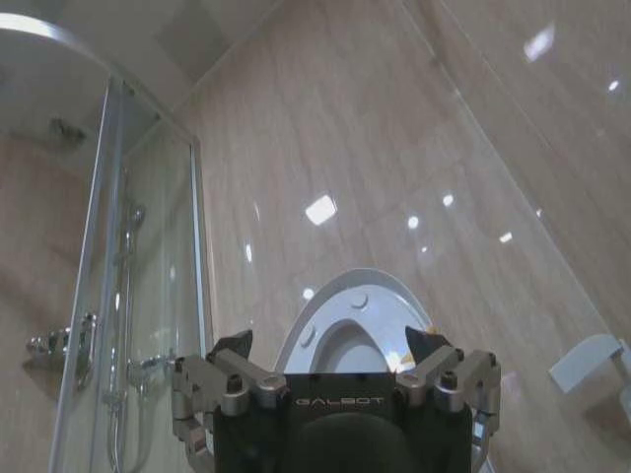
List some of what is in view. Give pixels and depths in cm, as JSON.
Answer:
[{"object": "lid", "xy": [380, 286], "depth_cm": 64.6}]

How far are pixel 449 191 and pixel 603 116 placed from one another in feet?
1.923

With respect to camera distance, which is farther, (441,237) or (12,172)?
(12,172)

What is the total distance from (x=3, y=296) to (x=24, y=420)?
0.422 metres

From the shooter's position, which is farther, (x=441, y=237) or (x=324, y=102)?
(x=324, y=102)

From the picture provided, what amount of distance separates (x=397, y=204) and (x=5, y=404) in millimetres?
1615

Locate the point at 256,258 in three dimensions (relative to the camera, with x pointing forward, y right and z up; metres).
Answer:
(1.227, -0.242, -0.048)

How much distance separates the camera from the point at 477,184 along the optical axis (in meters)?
0.882

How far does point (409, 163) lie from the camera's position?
102.1 cm

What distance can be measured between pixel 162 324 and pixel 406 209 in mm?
883

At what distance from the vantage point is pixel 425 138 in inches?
40.14

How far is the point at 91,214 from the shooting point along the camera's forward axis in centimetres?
100.4

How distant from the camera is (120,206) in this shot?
110.5cm

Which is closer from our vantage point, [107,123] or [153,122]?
[107,123]

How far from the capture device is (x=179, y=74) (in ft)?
5.868

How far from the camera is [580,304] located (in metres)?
0.665

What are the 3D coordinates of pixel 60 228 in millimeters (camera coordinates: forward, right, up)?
(1700, -1387, 54)

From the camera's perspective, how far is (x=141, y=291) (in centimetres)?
109.1
